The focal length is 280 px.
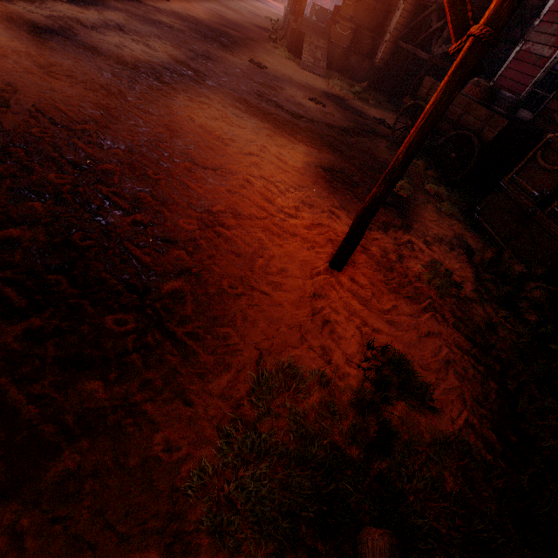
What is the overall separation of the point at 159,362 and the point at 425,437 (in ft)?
7.21

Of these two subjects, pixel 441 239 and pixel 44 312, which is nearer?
pixel 44 312

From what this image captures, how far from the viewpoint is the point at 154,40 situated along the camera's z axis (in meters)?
7.61

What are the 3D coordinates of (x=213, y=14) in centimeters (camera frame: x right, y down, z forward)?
(-326, -1310, 1381)

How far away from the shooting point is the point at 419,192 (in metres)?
6.13

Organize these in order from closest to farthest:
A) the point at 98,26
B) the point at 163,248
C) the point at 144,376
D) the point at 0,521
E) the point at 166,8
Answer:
the point at 0,521 → the point at 144,376 → the point at 163,248 → the point at 98,26 → the point at 166,8

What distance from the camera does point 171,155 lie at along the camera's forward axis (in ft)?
13.0

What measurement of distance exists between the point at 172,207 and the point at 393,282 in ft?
9.40

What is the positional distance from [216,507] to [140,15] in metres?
13.1

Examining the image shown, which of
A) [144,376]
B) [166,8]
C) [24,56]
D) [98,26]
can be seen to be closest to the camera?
[144,376]

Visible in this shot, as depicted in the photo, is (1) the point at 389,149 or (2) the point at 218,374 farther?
(1) the point at 389,149

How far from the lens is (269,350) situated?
239 centimetres

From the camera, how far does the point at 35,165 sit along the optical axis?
2.99 meters

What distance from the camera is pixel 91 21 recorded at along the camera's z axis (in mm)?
6980

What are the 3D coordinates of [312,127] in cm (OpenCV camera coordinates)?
(81, -367, 676)

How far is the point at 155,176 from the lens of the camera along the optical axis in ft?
11.5

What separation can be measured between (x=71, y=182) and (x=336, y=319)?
10.4 ft

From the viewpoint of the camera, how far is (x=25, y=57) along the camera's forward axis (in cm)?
459

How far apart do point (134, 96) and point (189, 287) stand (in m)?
4.36

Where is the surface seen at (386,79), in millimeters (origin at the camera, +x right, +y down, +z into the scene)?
(5219, -9657, 13523)

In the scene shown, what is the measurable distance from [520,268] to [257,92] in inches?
279

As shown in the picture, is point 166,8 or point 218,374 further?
point 166,8

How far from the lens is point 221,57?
870 cm
